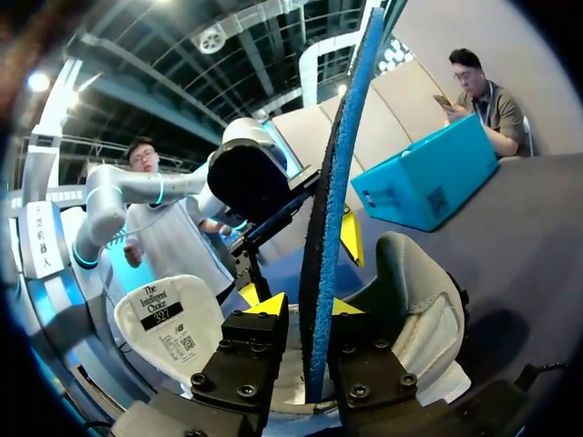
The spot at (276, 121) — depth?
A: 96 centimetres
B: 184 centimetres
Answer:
B: 184 centimetres
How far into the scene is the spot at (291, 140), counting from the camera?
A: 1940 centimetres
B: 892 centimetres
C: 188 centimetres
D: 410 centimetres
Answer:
C: 188 centimetres
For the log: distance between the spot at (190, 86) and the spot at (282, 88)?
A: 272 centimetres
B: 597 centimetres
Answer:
A: 272 centimetres
